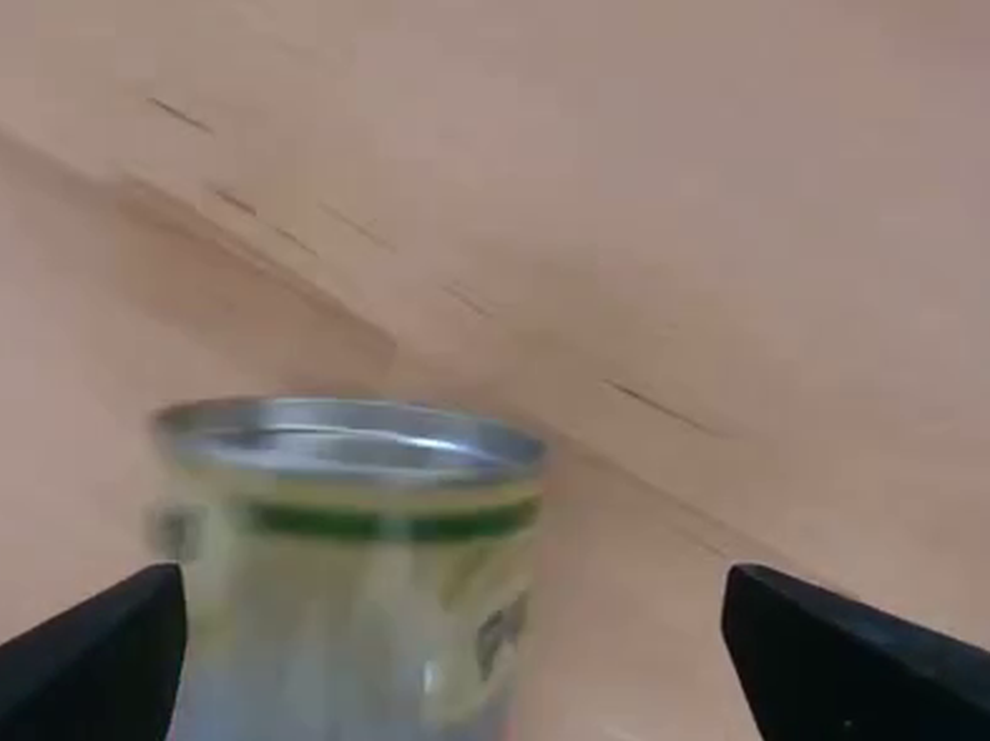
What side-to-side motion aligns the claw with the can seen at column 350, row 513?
0.018 meters to the left
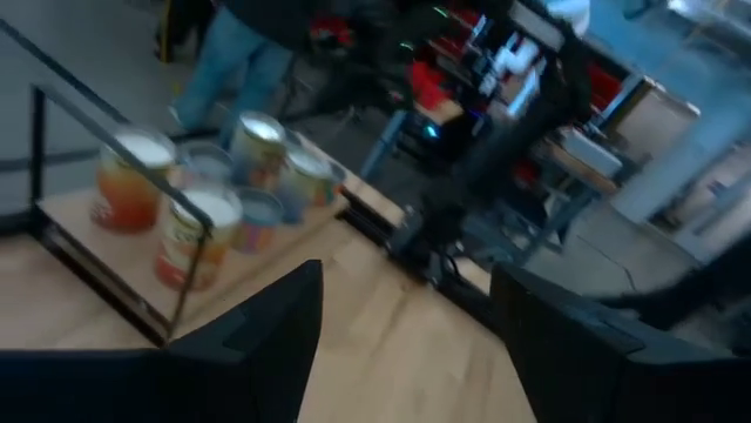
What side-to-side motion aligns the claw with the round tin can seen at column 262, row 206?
0.163 meters to the left
